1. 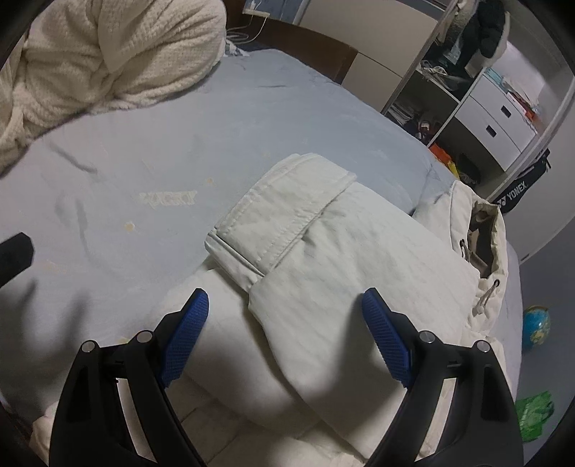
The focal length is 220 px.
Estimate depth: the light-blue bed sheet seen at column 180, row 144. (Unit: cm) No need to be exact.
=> 30cm
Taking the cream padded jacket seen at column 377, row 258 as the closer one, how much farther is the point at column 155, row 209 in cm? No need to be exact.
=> 10cm
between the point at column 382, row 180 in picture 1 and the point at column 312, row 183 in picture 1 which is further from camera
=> The point at column 382, row 180 in picture 1
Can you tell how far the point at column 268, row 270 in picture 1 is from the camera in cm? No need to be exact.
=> 12cm
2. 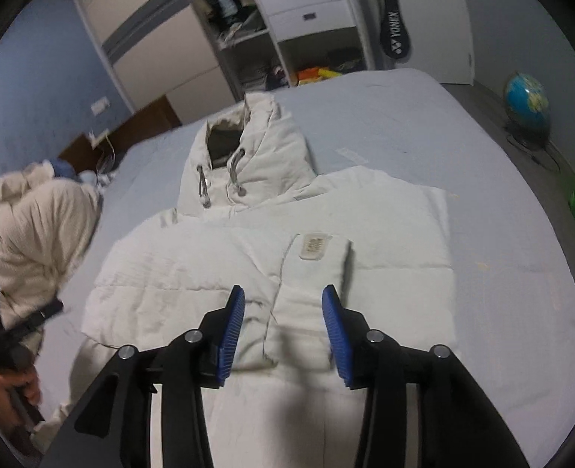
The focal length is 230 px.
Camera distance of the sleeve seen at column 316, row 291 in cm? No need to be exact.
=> 17cm
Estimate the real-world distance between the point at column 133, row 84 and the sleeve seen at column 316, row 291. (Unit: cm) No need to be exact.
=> 207cm
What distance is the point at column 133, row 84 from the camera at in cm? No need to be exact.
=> 126cm
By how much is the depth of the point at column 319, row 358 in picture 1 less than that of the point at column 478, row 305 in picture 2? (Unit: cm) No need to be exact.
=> 6cm
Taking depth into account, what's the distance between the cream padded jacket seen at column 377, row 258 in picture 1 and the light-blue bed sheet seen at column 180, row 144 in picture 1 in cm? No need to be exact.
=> 32cm
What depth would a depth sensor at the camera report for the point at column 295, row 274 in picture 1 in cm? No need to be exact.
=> 12cm
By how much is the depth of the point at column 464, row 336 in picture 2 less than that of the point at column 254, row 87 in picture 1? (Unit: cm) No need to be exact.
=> 37cm
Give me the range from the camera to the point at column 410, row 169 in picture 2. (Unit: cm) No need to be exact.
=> 30cm
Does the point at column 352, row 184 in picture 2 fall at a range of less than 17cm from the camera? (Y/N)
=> N
